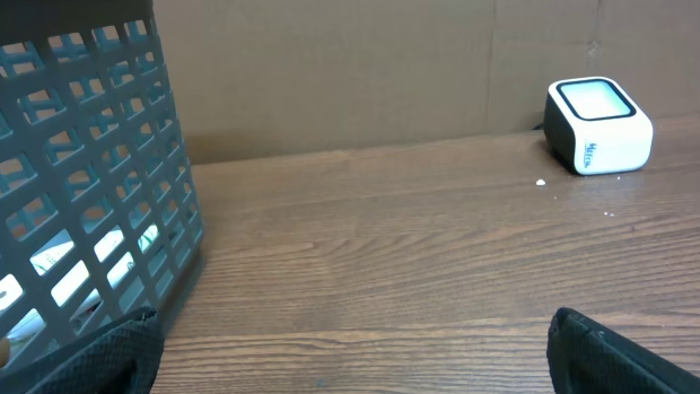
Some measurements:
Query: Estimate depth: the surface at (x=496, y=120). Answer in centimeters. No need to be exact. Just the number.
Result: 60
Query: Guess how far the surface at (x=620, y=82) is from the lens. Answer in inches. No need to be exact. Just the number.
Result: 22
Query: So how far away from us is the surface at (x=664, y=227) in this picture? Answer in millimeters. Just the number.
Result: 358
